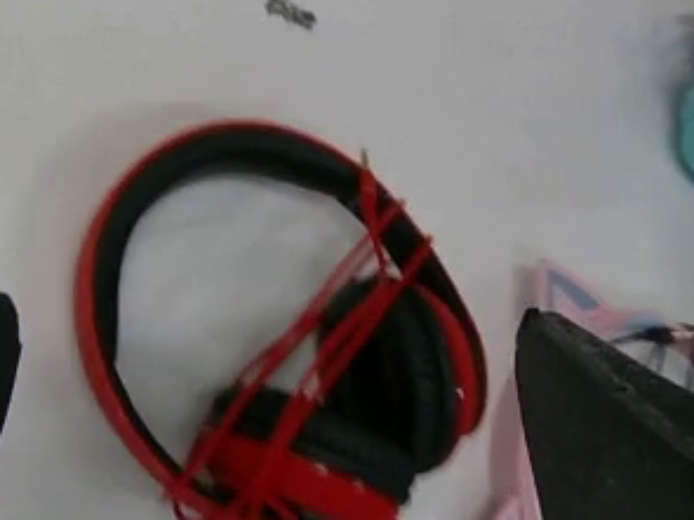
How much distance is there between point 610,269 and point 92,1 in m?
0.336

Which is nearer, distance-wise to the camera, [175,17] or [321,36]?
[175,17]

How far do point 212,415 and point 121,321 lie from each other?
0.184 ft

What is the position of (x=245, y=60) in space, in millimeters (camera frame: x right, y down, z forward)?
(-50, -98, 446)

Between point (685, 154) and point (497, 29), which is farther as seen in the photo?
point (685, 154)

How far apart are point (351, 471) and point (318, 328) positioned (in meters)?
0.081

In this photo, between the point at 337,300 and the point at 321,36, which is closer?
the point at 337,300

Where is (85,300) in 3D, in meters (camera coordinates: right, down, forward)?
(-0.104, 0.016, 0.363)

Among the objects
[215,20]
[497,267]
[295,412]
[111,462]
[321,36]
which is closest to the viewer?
[295,412]

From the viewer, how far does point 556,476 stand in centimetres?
13.2

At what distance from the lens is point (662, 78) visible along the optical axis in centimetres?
61.7

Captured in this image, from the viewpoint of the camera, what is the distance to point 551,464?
134 mm

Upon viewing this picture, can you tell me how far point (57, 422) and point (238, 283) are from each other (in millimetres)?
102

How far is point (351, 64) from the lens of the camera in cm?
48.0

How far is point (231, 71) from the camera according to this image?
1.445 feet

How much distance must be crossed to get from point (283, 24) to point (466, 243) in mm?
152

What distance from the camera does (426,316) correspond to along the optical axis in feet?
1.311

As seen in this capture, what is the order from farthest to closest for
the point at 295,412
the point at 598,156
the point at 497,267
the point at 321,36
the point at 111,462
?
the point at 598,156 → the point at 497,267 → the point at 321,36 → the point at 111,462 → the point at 295,412

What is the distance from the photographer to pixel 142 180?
376mm

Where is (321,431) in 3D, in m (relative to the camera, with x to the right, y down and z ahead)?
(-0.010, 0.066, 0.361)

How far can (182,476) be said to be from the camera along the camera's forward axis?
357mm

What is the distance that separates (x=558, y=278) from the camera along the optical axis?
49.9cm

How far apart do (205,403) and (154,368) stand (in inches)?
1.13
